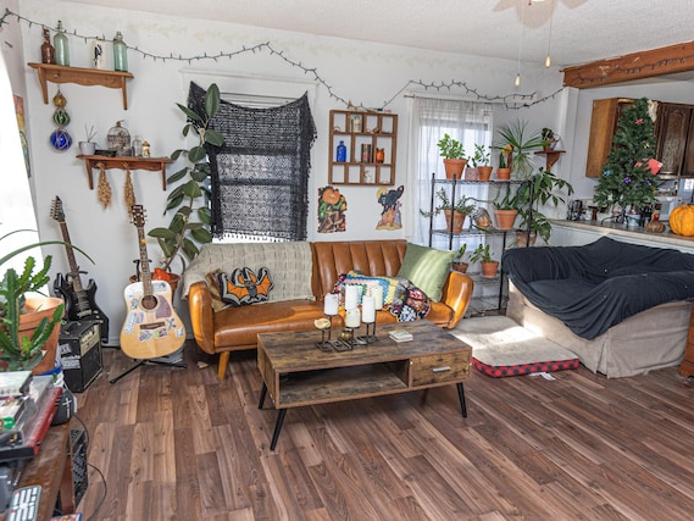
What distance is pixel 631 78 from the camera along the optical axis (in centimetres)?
451

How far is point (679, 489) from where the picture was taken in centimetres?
224

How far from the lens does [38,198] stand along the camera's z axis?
3.77 m

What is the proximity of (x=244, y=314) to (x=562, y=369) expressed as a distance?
7.60 feet

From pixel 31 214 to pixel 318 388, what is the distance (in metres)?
2.04

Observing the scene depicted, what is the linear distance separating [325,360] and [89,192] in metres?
2.48

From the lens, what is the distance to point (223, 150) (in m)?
4.09

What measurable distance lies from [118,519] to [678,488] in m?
2.43

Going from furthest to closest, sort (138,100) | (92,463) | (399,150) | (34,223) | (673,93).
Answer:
(673,93) → (399,150) → (138,100) → (34,223) → (92,463)

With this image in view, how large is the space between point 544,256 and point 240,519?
10.8 ft

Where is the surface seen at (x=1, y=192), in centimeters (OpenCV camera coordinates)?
(-188, -37, 281)

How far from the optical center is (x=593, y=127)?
5375 millimetres

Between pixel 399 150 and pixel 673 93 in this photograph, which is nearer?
pixel 399 150

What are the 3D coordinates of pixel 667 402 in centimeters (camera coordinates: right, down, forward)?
(203, 89, 312)

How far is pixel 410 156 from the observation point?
4667 millimetres

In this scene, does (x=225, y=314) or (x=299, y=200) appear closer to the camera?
(x=225, y=314)

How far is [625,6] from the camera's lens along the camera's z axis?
3181 millimetres

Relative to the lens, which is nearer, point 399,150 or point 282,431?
point 282,431

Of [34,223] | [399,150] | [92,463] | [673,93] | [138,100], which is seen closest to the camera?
[92,463]

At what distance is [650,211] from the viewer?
5.07 meters

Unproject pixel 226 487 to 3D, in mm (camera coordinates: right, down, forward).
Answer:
(-536, 1010, 2261)

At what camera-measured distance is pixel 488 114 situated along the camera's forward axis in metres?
4.85

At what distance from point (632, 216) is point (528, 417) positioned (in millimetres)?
2913
